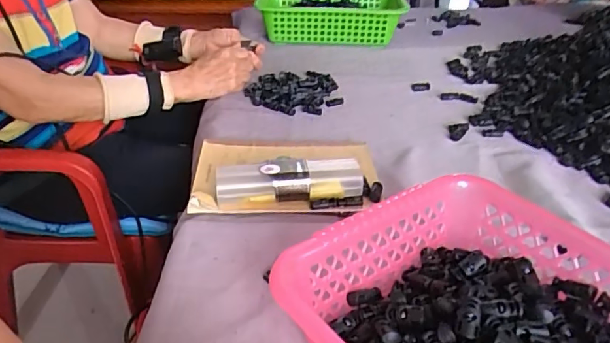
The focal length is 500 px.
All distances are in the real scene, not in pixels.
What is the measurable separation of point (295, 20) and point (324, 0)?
19.8 centimetres

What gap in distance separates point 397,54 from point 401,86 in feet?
0.495

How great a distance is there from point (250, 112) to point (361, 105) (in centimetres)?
17.0

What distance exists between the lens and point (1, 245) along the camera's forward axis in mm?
793

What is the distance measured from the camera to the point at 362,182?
21.05 inches

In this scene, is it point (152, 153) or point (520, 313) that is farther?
point (152, 153)

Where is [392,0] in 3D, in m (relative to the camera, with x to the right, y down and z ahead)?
(0.196, -0.385, 1.125)

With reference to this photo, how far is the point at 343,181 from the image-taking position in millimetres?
530

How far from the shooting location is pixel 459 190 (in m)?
0.419

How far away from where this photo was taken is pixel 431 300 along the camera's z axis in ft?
1.174

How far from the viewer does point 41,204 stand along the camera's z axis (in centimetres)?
76.4

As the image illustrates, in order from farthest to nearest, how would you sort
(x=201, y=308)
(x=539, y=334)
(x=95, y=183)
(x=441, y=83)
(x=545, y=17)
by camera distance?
(x=545, y=17), (x=441, y=83), (x=95, y=183), (x=201, y=308), (x=539, y=334)

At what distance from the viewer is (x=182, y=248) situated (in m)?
0.453

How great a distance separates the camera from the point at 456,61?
0.934m

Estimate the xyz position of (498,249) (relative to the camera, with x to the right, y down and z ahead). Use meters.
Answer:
(0.158, 0.064, 0.414)

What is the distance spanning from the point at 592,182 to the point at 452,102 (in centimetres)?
24.6

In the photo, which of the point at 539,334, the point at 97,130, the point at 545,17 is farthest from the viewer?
the point at 545,17

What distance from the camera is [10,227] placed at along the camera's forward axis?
0.774 m

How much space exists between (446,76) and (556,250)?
551 mm

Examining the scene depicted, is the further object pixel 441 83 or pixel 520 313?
pixel 441 83

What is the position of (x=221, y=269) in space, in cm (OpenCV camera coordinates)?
(-7.3, 8.6, 43.2)

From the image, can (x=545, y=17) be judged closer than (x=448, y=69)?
No

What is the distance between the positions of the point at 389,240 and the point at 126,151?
1.763ft
